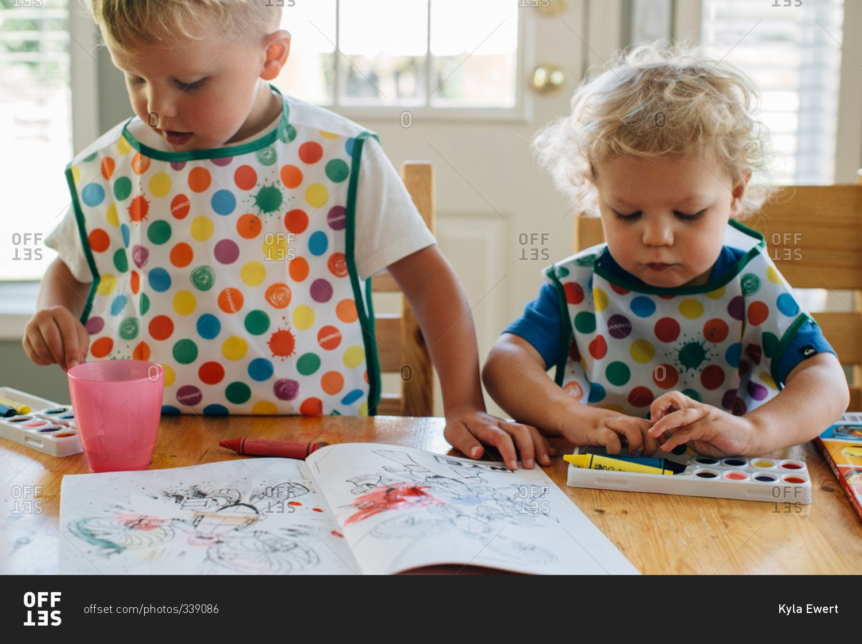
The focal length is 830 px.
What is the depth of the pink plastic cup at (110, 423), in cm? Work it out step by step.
Edge pixels: (115, 359), (115, 471)
Real size ≈ 9.5 cm
Size in the image = 471 - 359 = 112 px
Distance = focal length * real size / size in the image = 830 * 9.5 / 112 = 70.4 cm
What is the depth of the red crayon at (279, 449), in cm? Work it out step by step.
Edge pixels: (218, 443), (318, 449)
Real size ≈ 9.2 cm
Size in the image = sqrt((318 - 218)^2 + (449 - 443)^2) = 100 px
Distance = focal length * real size / size in the image = 830 * 9.2 / 100 = 76.4 cm
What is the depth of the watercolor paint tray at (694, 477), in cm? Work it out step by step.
Edge pixels: (567, 466), (811, 483)
Real size ≈ 20.1 cm
Size in the image = sqrt((811 - 567)^2 + (483 - 466)^2) = 245 px
Distance = focal length * real size / size in the image = 830 * 20.1 / 245 = 68.1 cm
